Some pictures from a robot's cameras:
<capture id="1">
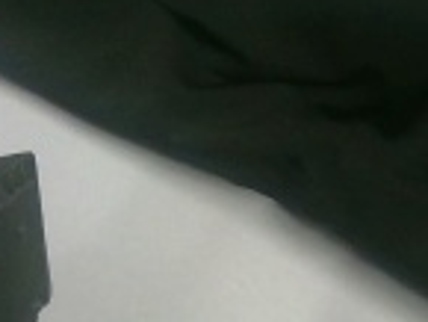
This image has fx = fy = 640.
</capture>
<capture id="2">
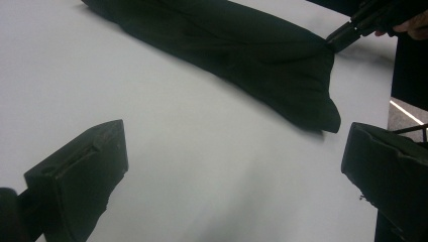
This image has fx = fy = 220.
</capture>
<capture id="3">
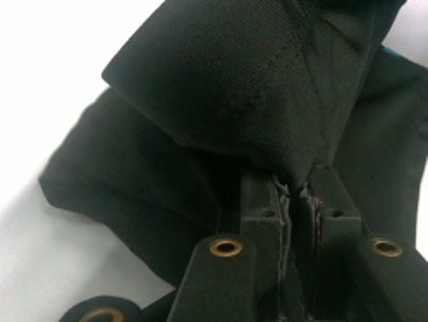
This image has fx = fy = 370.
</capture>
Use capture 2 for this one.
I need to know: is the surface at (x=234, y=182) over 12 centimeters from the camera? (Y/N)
Y
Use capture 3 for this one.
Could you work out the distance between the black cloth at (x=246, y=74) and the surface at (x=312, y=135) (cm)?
~2.8 centimeters
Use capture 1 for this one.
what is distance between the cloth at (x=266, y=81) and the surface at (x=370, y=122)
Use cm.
~5.1 centimeters
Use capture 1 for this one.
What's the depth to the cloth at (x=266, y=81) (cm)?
~28.9 centimeters
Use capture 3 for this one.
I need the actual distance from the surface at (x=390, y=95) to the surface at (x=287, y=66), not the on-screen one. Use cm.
~13.6 centimeters
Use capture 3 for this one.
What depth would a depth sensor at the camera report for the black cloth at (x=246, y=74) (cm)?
~9.6 centimeters
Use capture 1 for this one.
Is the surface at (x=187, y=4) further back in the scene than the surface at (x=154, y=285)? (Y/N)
Y
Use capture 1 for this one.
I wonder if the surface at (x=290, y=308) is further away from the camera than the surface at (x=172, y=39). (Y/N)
N
